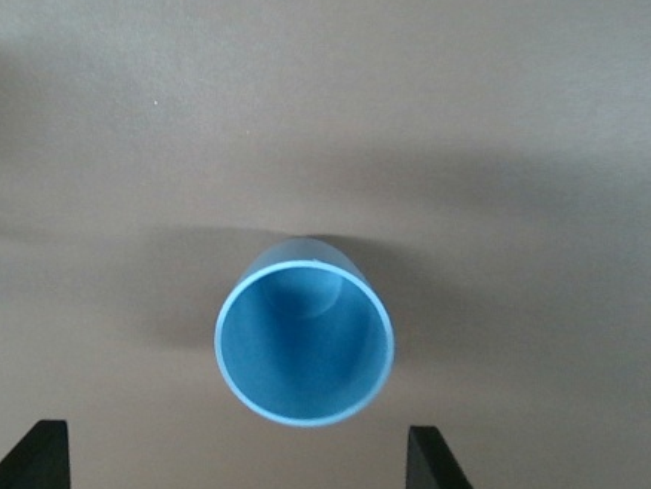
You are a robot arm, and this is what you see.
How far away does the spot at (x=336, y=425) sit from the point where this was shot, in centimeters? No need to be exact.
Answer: Roughly 38 centimeters.
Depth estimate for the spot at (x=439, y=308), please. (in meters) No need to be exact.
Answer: Estimated at 0.37 meters.
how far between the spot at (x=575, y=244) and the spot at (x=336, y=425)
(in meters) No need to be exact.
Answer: Roughly 0.19 meters.
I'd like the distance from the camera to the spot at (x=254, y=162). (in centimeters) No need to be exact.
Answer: That's 34 centimeters.
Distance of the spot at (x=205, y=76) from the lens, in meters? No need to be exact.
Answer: Close to 0.33 meters.
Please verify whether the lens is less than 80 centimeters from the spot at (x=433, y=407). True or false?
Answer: true
